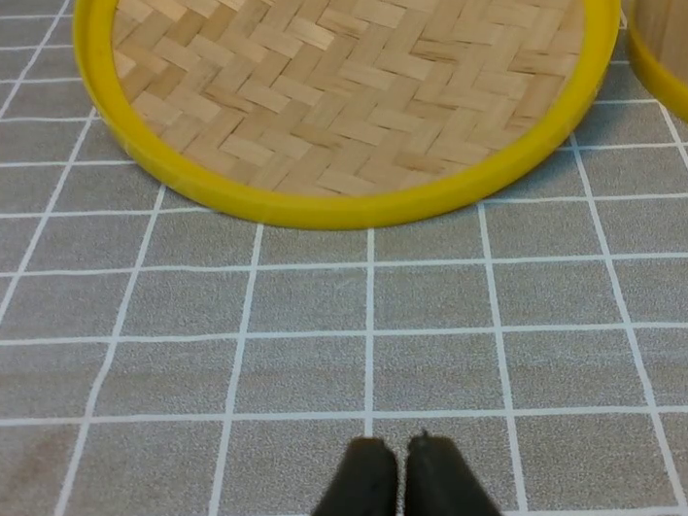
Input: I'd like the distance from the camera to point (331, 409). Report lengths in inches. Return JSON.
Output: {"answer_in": 11.7}
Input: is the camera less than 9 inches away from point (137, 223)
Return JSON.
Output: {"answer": false}
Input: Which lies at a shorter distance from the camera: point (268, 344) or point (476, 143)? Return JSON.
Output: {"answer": "point (268, 344)"}
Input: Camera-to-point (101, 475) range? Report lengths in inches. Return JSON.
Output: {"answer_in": 11.1}
